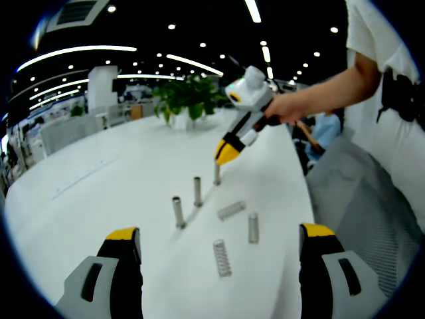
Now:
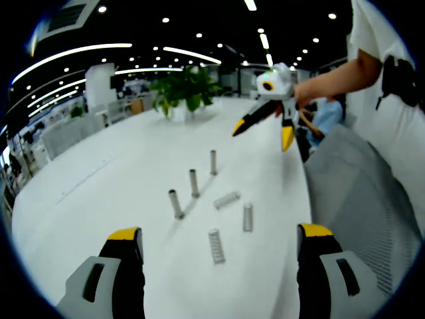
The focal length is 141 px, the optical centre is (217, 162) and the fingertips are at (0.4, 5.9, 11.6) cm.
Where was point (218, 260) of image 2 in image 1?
[224, 273]
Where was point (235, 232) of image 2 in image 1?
[240, 243]
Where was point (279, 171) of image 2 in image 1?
[282, 183]
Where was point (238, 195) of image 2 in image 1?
[243, 205]
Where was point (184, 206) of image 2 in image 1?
[186, 215]
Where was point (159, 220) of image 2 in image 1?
[160, 225]
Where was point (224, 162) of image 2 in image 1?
[228, 172]
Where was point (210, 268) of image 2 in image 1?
[215, 280]
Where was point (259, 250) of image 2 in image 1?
[265, 261]
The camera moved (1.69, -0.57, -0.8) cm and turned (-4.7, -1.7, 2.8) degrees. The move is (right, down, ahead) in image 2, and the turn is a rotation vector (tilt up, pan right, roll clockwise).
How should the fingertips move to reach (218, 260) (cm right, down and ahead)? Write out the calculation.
Same point in image 1: (224, 273)
Lens distortion: too large to triangulate
Estimated depth ~ 15.4 cm
Right of the camera ~ 0.2 cm
Down from the camera ~ 12.9 cm
Offset = (right, down, depth) - fingertips = (0.2, 12.9, 15.4) - (0.4, 5.9, 11.6) = (-0.2, 7.0, 3.8) cm
If I closed now, would that point be between the fingertips? no
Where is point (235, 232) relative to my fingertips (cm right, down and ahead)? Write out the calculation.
Same point in image 1: (240, 243)
Lens distortion: too large to triangulate
Estimated depth ~ 19.3 cm
Right of the camera ~ 2.8 cm
Down from the camera ~ 10.5 cm
Offset = (right, down, depth) - fingertips = (2.8, 10.5, 19.3) - (0.4, 5.9, 11.6) = (2.4, 4.6, 7.7) cm
If I closed now, would that point be between the fingertips? no
